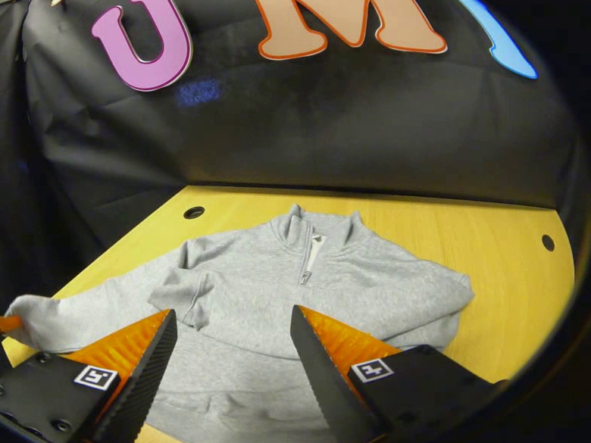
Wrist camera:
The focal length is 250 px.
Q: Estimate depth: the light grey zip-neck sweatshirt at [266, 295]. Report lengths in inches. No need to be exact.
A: Its depth is about 12 in.
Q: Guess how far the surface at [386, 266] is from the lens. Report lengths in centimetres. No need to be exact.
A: 33 cm.
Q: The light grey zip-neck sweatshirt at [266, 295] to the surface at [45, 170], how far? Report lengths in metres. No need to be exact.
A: Close to 0.85 m.
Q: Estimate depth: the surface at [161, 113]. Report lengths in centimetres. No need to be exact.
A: 44 cm, roughly.
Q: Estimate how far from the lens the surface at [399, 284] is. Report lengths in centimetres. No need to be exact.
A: Approximately 30 cm.
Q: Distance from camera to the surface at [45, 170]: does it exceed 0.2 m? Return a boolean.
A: True
